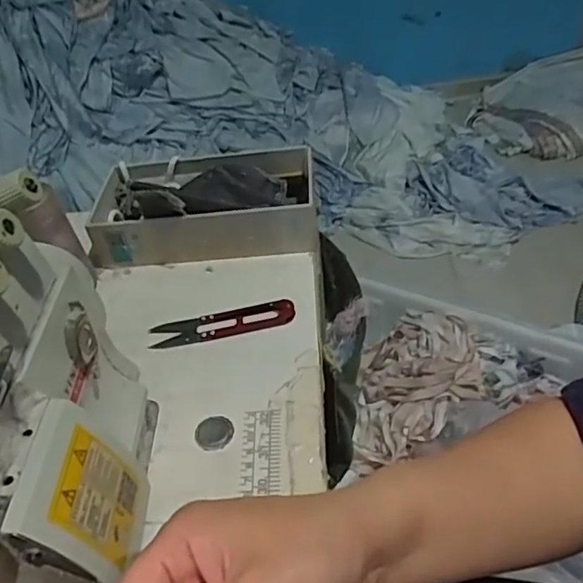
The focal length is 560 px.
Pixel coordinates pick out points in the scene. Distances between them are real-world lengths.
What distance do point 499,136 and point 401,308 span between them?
123.0cm

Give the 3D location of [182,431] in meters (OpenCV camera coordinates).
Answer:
(-0.076, 0.098, 0.393)

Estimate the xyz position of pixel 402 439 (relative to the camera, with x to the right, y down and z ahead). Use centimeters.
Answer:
(17.0, 22.7, 86.9)

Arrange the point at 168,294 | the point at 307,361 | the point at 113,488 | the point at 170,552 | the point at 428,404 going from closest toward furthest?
1. the point at 170,552
2. the point at 113,488
3. the point at 307,361
4. the point at 168,294
5. the point at 428,404

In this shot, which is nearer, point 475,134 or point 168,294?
point 168,294

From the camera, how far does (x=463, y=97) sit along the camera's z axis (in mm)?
2216

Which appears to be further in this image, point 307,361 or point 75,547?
point 307,361

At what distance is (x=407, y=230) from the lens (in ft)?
5.775

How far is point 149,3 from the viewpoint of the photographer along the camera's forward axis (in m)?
1.878

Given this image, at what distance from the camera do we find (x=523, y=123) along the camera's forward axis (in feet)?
6.692

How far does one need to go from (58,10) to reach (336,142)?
94.0cm

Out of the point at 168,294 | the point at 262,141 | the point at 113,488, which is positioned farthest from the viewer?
the point at 262,141

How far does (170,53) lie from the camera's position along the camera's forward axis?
5.900 ft

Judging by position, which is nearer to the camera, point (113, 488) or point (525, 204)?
point (113, 488)

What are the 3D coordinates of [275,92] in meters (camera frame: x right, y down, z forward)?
(-0.056, -0.683, 1.938)

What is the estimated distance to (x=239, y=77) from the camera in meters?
1.908

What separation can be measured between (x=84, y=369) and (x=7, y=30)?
5.668 feet

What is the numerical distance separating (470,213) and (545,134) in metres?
0.488

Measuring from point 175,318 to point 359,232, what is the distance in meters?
1.380

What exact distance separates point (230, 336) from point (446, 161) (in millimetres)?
1644

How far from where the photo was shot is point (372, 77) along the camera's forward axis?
6.642ft

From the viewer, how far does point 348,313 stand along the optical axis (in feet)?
1.769

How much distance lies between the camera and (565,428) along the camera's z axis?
35.0 centimetres
